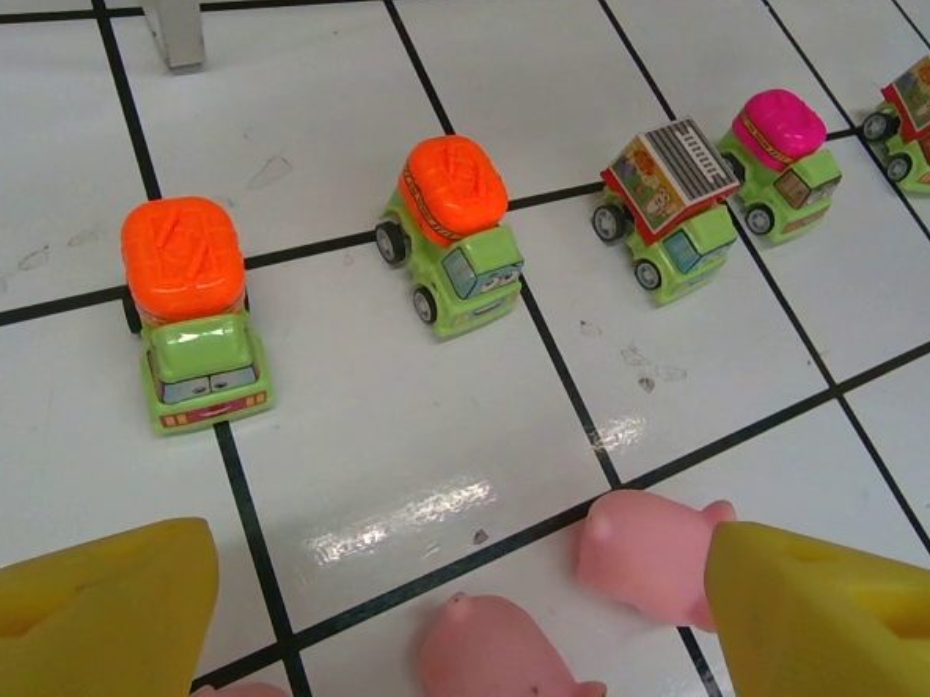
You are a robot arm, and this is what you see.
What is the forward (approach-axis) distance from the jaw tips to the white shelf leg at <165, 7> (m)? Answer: Approximately 0.129 meters.
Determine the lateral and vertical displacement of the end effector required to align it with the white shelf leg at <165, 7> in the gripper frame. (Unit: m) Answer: 0.084 meters left and 0.075 meters up in the gripper's frame.
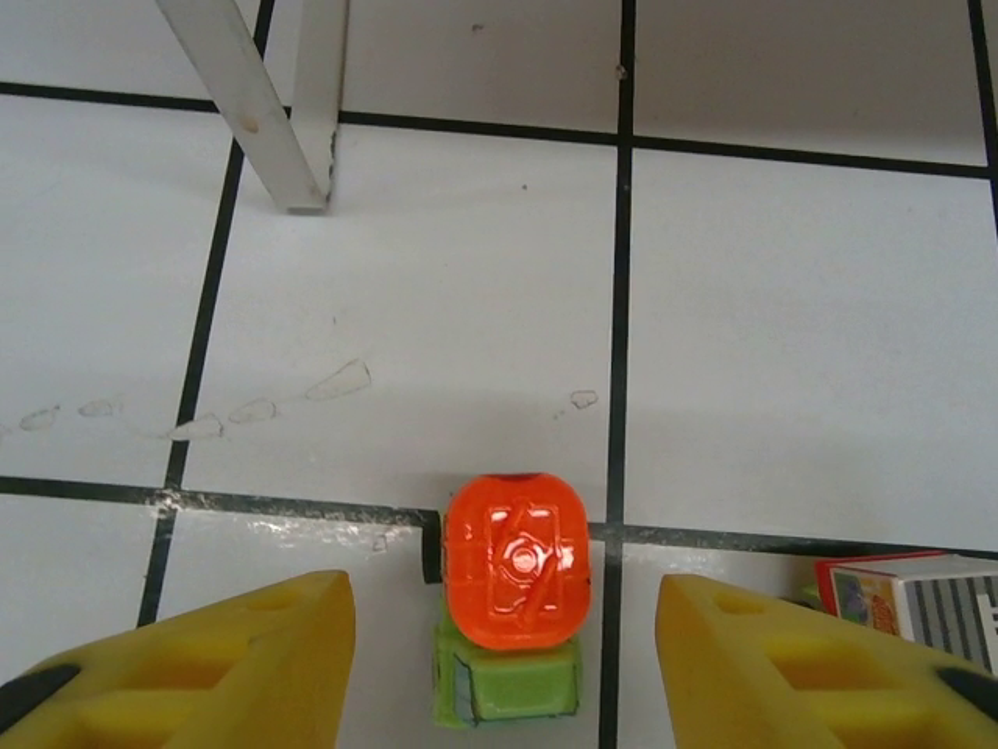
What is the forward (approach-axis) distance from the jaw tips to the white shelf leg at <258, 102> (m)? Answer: Approximately 0.055 meters.
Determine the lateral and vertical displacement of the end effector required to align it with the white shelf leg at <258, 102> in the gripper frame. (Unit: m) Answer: 0.046 meters left and 0.068 meters up in the gripper's frame.
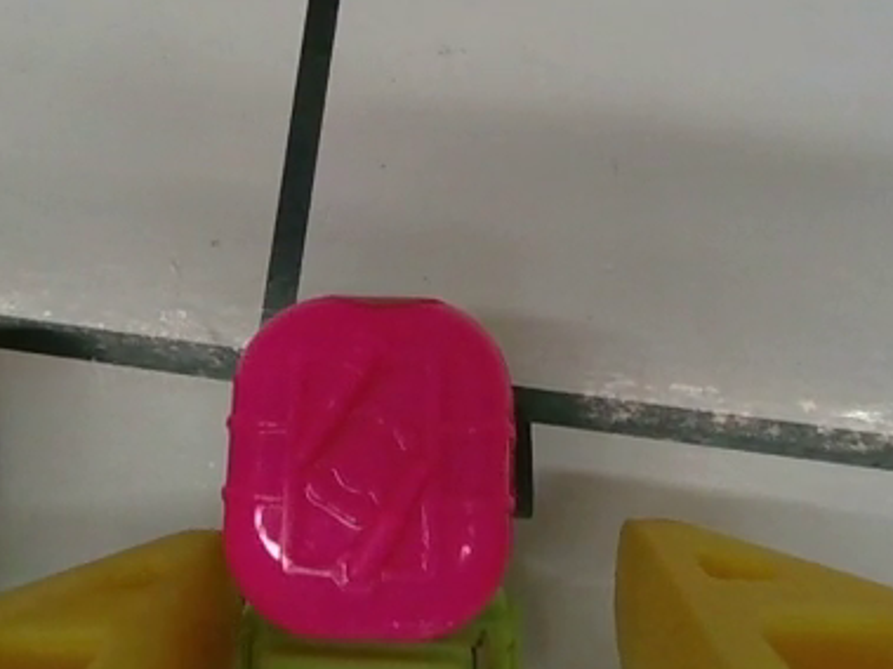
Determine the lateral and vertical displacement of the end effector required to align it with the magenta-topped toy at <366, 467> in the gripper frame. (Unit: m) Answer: 0.005 meters left and 0.021 meters up in the gripper's frame.
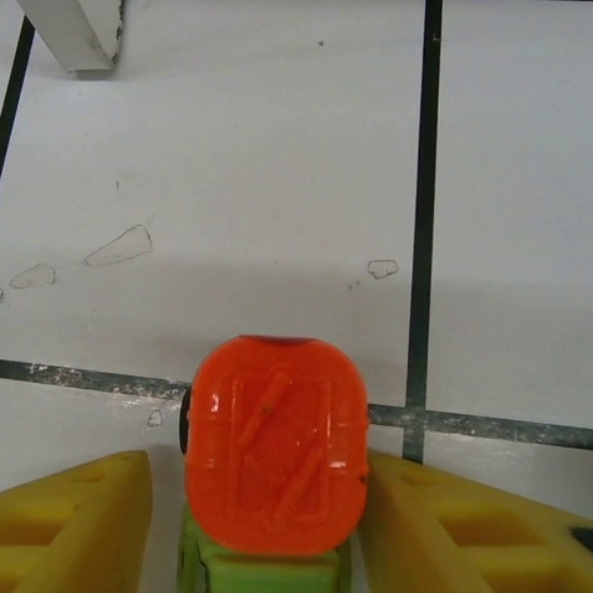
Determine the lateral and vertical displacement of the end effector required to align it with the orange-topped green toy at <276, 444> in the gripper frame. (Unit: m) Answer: 0.003 meters right and 0.027 meters up in the gripper's frame.
